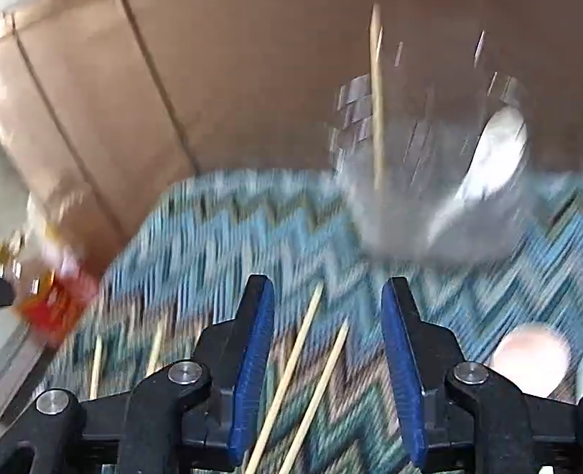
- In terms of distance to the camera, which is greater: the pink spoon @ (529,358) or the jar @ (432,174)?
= jar
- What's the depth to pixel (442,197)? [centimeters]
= 29.6
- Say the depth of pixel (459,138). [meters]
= 0.325
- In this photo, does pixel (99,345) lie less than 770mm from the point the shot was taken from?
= yes
